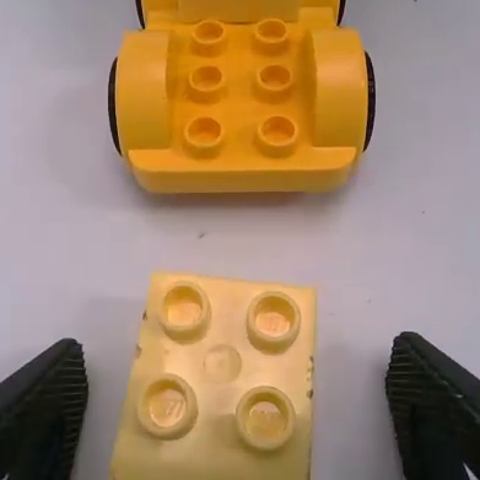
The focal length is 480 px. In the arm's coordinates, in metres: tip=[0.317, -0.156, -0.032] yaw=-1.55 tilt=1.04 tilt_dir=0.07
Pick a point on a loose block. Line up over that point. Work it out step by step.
Loose block: at (224, 362)
Going straight down, the gripper lands at: (238, 363)
Offset right in the picture ~ -0.001 m
Offset up in the picture ~ -0.003 m
Picture right, in the arm's axes = (cos(yaw), sin(yaw)) = (cos(-1.55), sin(-1.55)) = (0.021, -1.000)
Picture up, in the arm's axes = (-sin(yaw), cos(yaw)) = (1.000, 0.021)
Move = offset right * picture right + offset up * picture up = -0.001 * (0.021, -1.000) + (-0.003) * (1.000, 0.021) = (-0.003, 0.001) m
Goal = tip + move = (0.317, -0.156) + (-0.003, 0.001) = (0.314, -0.155) m
Distance to move = sqrt((-0.003)**2 + 0.001**2) = 0.003 m
Lined up already (within 0.02 m)? 0.003 < 0.02, so yes
